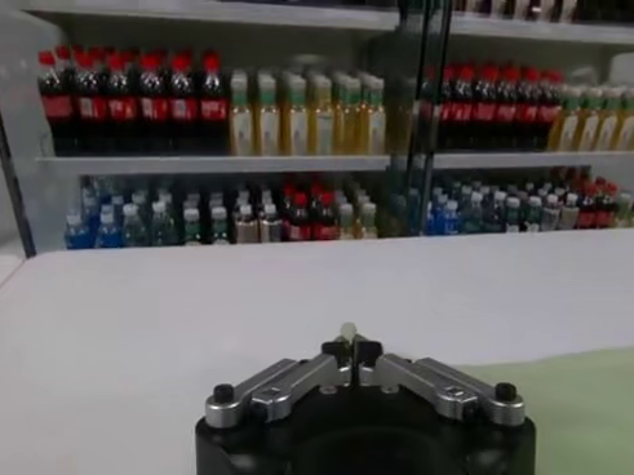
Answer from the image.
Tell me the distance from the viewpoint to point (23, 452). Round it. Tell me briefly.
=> About 24 cm from the camera.
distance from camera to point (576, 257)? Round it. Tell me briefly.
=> Approximately 48 cm.
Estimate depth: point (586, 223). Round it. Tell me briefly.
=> About 143 cm from the camera.
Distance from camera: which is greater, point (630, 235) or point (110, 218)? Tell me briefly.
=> My answer is point (110, 218).
